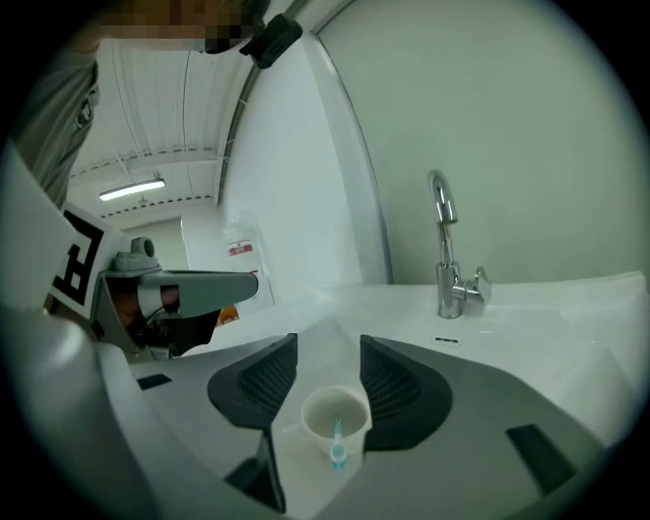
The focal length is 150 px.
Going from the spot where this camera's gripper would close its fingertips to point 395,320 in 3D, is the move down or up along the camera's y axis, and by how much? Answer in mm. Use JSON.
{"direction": "down", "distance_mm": 84}

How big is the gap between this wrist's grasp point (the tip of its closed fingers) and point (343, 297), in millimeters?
406

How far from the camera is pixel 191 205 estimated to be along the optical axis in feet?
10.174

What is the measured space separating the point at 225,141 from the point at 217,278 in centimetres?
256.2

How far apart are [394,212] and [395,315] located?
33.8 cm

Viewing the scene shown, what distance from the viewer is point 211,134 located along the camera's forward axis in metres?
1.529

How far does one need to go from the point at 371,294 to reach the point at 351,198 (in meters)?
0.298

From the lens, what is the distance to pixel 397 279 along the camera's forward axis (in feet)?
1.688

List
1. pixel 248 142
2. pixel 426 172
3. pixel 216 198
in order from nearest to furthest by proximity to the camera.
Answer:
pixel 426 172 < pixel 248 142 < pixel 216 198

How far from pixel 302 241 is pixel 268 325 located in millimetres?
400

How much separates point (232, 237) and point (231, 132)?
5.576 ft

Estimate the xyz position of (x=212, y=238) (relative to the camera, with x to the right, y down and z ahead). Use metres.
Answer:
(-2.932, -0.554, 3.398)

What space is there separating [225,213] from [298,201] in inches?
121.82

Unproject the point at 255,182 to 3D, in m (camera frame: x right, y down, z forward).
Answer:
(-0.575, -0.624, 1.095)

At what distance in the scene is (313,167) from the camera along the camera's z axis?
1.748 ft

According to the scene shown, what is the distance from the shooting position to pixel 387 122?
422 millimetres

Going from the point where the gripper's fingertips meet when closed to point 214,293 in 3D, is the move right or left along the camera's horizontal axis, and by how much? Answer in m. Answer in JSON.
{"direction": "left", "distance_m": 0.088}

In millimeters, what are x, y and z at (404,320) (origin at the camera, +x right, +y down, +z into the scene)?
(172, 134, 304)

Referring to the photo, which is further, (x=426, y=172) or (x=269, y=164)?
(x=269, y=164)

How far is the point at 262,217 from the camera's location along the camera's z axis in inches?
42.32

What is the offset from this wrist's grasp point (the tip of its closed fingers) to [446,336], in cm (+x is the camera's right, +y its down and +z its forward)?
(22.4, 8.7, 11.2)

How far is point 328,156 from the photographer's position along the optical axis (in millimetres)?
462

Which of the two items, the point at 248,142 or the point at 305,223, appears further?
the point at 248,142

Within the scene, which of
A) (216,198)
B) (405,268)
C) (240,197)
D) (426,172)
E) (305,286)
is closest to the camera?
(426,172)

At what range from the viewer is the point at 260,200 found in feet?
3.470

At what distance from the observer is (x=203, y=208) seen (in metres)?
3.294

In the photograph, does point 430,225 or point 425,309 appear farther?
point 430,225
